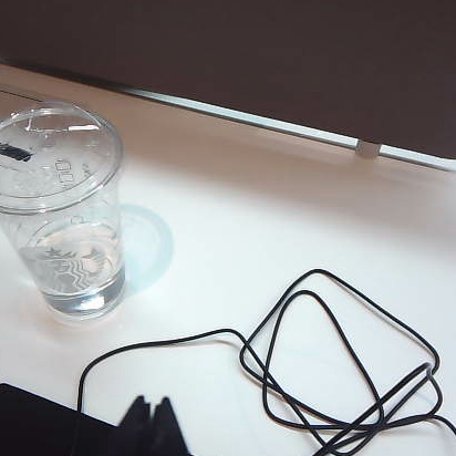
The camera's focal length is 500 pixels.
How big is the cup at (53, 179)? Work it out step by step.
Physical size ≈ 14.4 cm
Edges: (8, 118), (124, 275)
Apparent size = √((124 - 8)² + (275 - 118)²) = 195 px
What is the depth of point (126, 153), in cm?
52.4
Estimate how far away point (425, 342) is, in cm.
37.8
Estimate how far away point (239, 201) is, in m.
0.478
